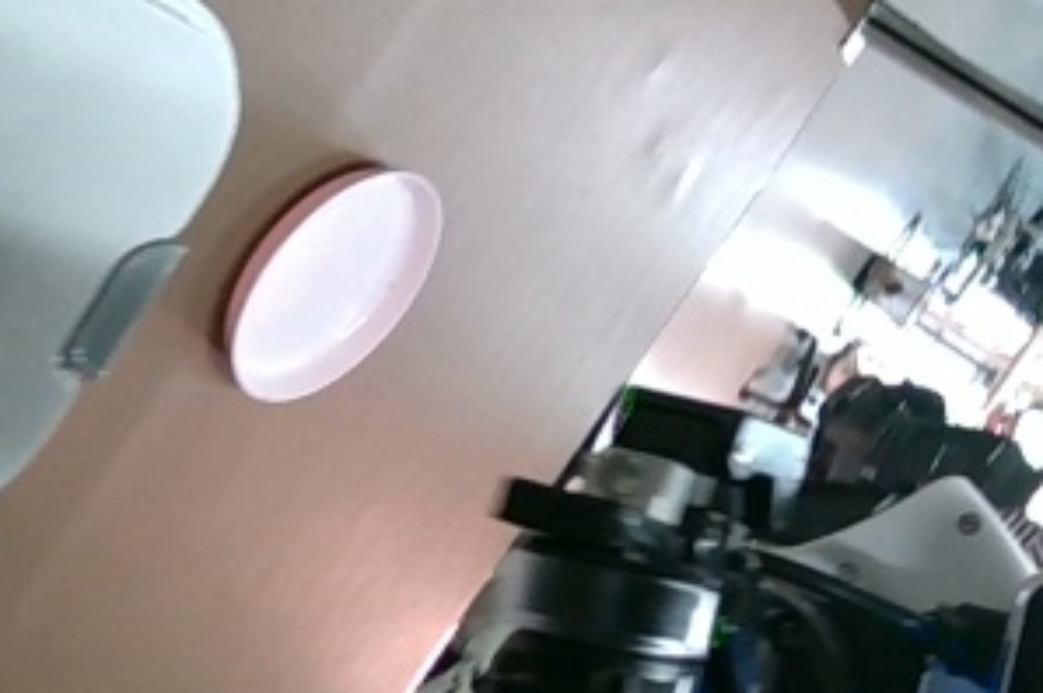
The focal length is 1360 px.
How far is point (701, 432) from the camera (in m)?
0.249
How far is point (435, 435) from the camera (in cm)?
128.1
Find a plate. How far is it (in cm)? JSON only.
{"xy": [334, 274], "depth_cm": 94.2}
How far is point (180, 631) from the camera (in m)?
1.087
